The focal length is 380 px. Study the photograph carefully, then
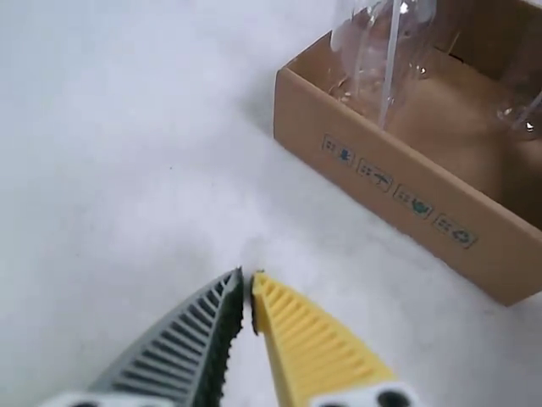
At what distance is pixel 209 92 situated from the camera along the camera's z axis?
24.2 cm

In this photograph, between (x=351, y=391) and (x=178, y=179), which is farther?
(x=178, y=179)

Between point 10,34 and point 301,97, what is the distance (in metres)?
0.222

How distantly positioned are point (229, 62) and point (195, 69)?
2.4 cm

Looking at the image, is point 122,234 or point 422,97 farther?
point 422,97

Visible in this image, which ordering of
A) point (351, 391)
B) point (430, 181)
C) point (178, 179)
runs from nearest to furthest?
point (351, 391) → point (430, 181) → point (178, 179)

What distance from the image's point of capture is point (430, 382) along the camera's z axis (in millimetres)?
161

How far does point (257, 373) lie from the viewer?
15.9 cm

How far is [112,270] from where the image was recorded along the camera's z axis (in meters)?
0.179

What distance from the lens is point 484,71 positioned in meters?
0.261

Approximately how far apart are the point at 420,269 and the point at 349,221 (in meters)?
0.041

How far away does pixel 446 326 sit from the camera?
173 mm

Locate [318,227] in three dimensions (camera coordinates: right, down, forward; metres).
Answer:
(0.024, 0.012, 0.196)

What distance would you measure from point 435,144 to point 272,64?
0.118 metres

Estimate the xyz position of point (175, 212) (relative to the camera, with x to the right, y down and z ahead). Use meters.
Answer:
(-0.049, 0.004, 0.196)

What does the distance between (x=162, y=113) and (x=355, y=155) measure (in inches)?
4.78

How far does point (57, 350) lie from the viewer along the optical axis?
0.524 ft

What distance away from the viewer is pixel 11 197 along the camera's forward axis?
196mm

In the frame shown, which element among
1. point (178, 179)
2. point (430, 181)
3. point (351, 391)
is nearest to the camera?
point (351, 391)

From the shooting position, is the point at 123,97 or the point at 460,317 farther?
the point at 123,97

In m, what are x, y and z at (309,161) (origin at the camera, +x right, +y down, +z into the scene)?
(0.021, -0.023, 0.208)

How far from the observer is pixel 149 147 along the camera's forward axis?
0.217 meters

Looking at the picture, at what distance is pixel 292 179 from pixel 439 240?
3.13 inches
